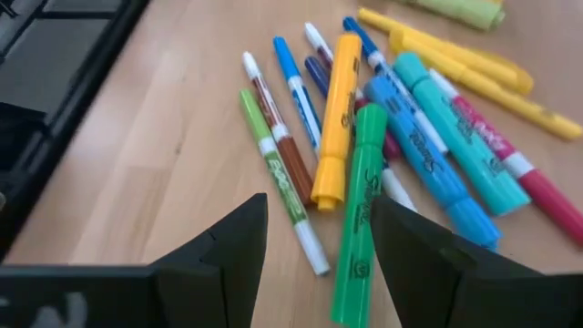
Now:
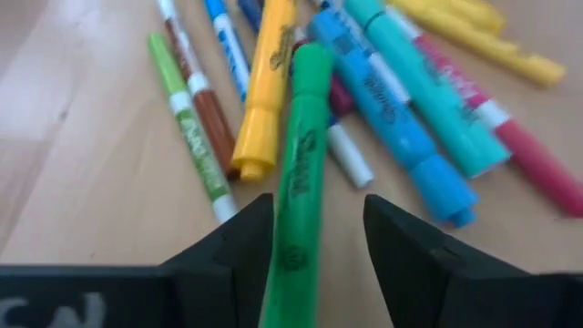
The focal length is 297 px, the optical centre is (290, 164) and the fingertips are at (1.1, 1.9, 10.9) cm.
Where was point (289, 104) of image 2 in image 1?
[352, 152]
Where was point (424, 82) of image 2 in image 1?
[459, 137]
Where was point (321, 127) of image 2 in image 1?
[377, 171]
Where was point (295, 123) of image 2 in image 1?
[357, 168]
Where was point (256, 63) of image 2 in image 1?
[326, 120]
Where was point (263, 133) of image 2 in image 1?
[334, 176]
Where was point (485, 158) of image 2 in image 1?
[508, 202]
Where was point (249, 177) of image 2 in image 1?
[324, 209]
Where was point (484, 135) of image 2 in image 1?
[508, 183]
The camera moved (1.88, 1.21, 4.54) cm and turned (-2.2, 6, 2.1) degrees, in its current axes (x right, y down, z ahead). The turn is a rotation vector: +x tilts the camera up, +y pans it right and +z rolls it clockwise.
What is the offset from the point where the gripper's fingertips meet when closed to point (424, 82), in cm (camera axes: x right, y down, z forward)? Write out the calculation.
In image 1: (459, 137)
Lens distortion: small
With the camera's turn undone = (459, 137) rotated by (2.2, -6, -2.1) degrees = (419, 122)
Disparity in y = 122 − 82 = 40 px
Pixels from centre = 122 − 164 = -42 px
Depth = (focal length × move down − pixels from centre × move ahead) ÷ disparity = (297 × 1.21 − (-42) × 4.54) ÷ 40 = (359.37 − (-190.68)) ÷ 40 = 550.05 ÷ 40 = 13.8 cm
Right of the camera = (x − centre x) × depth ÷ focal length = (424 − 290) × 13.8 ÷ 297 = 6.2 cm
Down from the camera = (y − centre y) × depth ÷ focal length = (82 − 164) × 13.8 ÷ 297 = -3.8 cm
Offset = (right, down, depth) − fingertips = (6.2, -3.8, 13.8) − (1.1, 1.9, 10.9) = (5.1, -5.7, 2.9) cm
Between the fingers? no
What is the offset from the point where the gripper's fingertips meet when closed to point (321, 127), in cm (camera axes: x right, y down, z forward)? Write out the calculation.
In image 1: (377, 171)
Lens distortion: small
With the camera's turn undone = (377, 171) rotated by (2.2, -6, -2.1) degrees = (344, 157)
Disparity in y = 157 − 127 = 30 px
Pixels from centre = 157 − 164 = -7 px
Depth = (focal length × move down − pixels from centre × move ahead) ÷ disparity = (297 × 1.21 − (-7) × 4.54) ÷ 30 = (359.37 − (-31.78)) ÷ 30 = 391.15 ÷ 30 = 13.0 cm
Right of the camera = (x − centre x) × depth ÷ focal length = (321 − 290) × 13.0 ÷ 297 = 1.4 cm
Down from the camera = (y − centre y) × depth ÷ focal length = (127 − 164) × 13.0 ÷ 297 = -1.6 cm
Offset = (right, down, depth) − fingertips = (1.4, -1.6, 13.0) − (1.1, 1.9, 10.9) = (0.3, -3.5, 2.1) cm
Between the fingers? no
